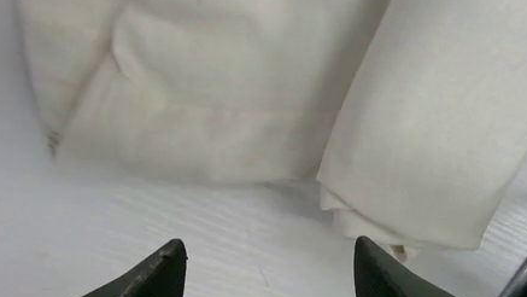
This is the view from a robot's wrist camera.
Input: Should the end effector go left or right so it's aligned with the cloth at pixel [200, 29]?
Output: Left.
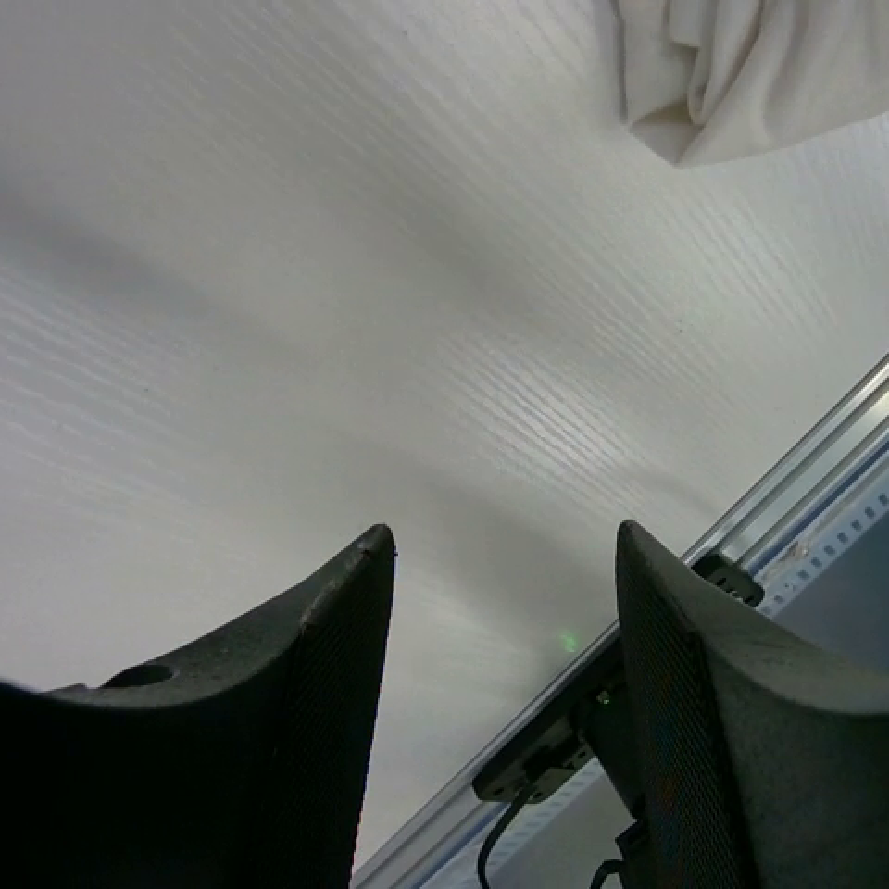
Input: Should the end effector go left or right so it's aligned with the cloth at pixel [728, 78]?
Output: Right.
